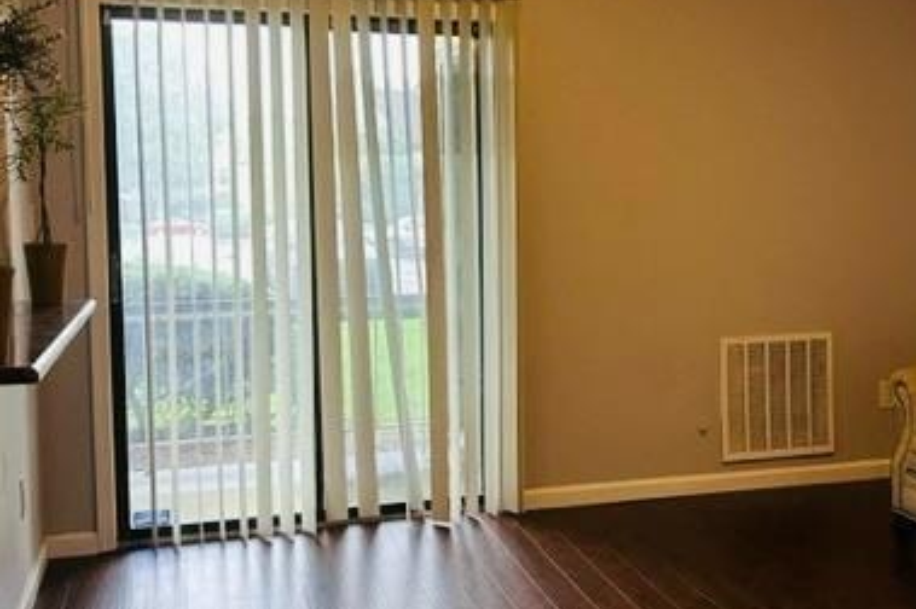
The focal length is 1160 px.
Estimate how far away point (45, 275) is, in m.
3.836
